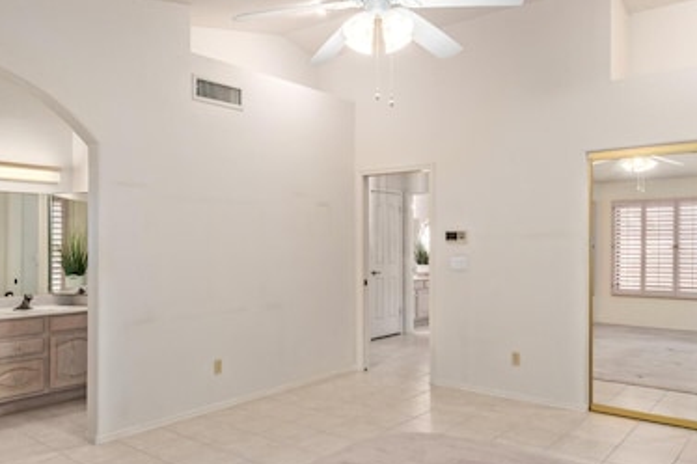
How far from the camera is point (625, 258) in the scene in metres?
4.57

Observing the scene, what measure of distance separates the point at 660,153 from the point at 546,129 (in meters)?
0.90

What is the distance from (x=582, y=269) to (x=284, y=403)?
2783 mm

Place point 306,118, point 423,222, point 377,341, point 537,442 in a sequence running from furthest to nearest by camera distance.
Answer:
point 423,222, point 377,341, point 306,118, point 537,442

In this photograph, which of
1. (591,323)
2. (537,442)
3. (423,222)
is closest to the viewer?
(537,442)

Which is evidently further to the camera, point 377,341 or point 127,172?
point 377,341

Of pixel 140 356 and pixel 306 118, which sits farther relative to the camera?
pixel 306 118

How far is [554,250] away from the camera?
4768 millimetres

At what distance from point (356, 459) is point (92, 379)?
1951mm

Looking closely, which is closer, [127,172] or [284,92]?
[127,172]

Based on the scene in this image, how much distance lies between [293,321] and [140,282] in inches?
65.7

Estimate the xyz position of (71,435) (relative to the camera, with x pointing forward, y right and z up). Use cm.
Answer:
(404, -204, -150)

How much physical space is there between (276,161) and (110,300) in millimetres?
2008

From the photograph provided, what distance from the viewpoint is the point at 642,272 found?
4.53 metres

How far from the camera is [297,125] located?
5.45 metres

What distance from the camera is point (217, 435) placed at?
13.2 ft

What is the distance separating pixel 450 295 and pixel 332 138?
6.61 feet

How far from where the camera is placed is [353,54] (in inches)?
240

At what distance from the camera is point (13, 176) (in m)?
4.96

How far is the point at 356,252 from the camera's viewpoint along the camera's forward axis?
6.08 metres

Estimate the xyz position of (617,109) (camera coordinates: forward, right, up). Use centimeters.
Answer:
(448, 214, 97)

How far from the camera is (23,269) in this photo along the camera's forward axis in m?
5.05

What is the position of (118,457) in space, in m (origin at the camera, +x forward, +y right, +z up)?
(3.61, -1.52, -1.49)
